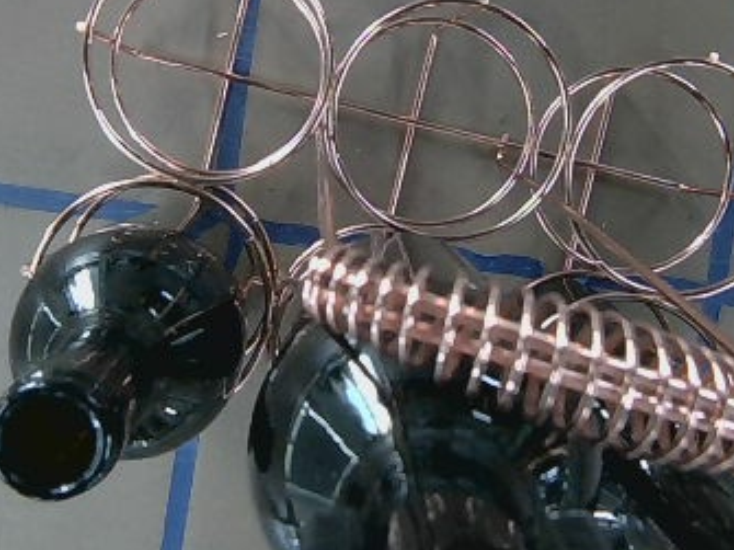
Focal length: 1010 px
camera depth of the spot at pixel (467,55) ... 46 centimeters.
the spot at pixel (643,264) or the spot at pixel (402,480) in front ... The spot at pixel (402,480).
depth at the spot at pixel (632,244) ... 47 centimeters.
